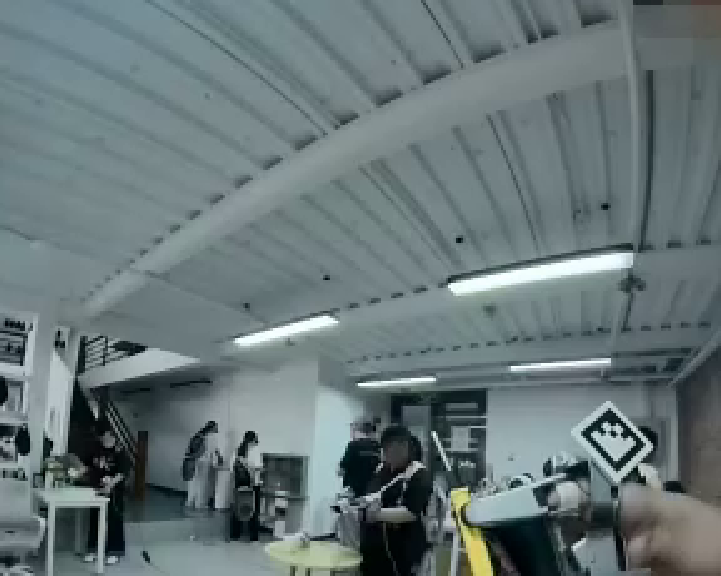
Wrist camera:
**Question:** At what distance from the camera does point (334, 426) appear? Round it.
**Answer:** approx. 5.3 m

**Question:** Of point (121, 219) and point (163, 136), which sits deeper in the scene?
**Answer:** point (121, 219)

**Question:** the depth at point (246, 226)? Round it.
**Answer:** approx. 2.7 m

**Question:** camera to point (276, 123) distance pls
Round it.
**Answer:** approx. 1.9 m

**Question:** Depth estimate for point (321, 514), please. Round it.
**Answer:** approx. 4.7 m

